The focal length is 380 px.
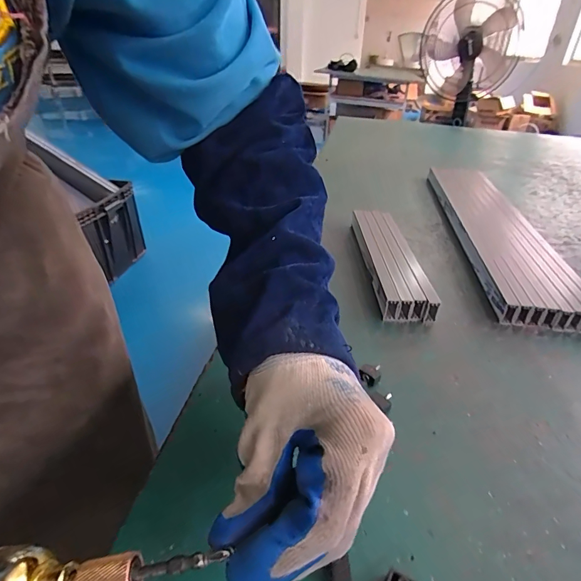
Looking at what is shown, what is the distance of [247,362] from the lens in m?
0.21

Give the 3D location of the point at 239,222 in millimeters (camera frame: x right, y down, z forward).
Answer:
(-36, -50, 292)

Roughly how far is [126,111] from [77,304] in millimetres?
214

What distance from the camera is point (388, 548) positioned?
229 mm

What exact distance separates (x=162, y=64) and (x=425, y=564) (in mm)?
347

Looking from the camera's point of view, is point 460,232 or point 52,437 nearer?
point 52,437

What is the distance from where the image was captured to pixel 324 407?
0.17 meters

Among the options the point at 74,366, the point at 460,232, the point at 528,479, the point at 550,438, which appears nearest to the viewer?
the point at 528,479

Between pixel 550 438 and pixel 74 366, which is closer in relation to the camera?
pixel 550 438

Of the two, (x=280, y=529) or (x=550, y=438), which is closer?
(x=280, y=529)

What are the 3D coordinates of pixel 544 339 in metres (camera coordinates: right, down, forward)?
(0.293, 0.056, 0.416)

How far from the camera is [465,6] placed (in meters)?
1.67

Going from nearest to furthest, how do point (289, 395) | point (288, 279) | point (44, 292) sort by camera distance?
point (289, 395) → point (288, 279) → point (44, 292)

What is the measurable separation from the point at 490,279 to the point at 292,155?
13.05 inches

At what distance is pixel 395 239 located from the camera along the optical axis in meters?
0.56

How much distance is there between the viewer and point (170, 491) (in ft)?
0.87

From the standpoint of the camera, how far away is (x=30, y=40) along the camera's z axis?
0.20 metres

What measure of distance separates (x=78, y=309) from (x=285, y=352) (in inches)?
12.16

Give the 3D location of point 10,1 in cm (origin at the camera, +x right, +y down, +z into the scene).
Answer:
(-12.3, -12.8, 19.1)

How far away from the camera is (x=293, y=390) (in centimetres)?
18.3

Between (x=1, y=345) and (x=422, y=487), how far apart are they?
0.37 metres

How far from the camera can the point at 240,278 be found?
0.24 metres

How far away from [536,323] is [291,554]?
0.41 meters
